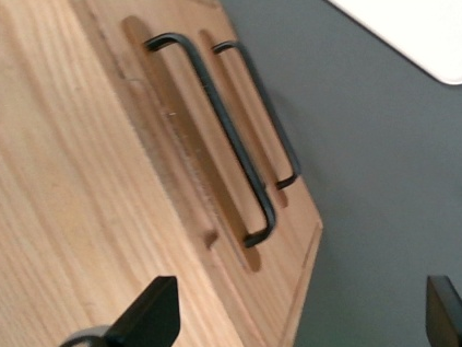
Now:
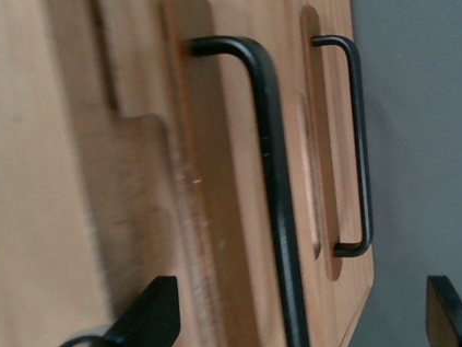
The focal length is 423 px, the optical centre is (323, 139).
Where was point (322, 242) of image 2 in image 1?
[265, 176]
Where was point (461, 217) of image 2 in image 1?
[363, 148]
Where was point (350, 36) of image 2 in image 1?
[239, 50]
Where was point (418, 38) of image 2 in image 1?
[287, 37]
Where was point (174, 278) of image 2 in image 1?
on the gripper
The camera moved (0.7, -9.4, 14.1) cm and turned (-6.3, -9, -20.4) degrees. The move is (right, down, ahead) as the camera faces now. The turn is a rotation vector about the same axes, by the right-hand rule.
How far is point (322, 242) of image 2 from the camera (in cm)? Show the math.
Same point in image 1: (265, 176)
Lens distortion: small
With the camera's turn undone = (265, 176) rotated by (6.3, 9, 20.4) degrees = (330, 120)
Shift in y = 120 - 242 = -122 px
Pixels from centre = 120 - 139 = -19 px
Depth = (focal length · move down - pixels from centre · move ahead) / shift = (423 · (-9.4) - (-19) · 14.1) / (-122) = (-3976.2 - (-267.9)) / (-122) = -3708.3 / (-122) = 30.4 cm
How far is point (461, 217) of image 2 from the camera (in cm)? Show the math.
Same point in image 1: (363, 148)
Lens distortion: small
With the camera's turn undone = (363, 148) rotated by (6.3, 9, 20.4) degrees = (433, 128)
Shift in y = 128 - 217 = -89 px
Pixels from centre = 128 - 139 = -11 px
Depth = (focal length · move down - pixels from centre · move ahead) / shift = (423 · (-9.4) - (-11) · 14.1) / (-89) = (-3976.2 - (-155.1)) / (-89) = -3821.1 / (-89) = 42.9 cm
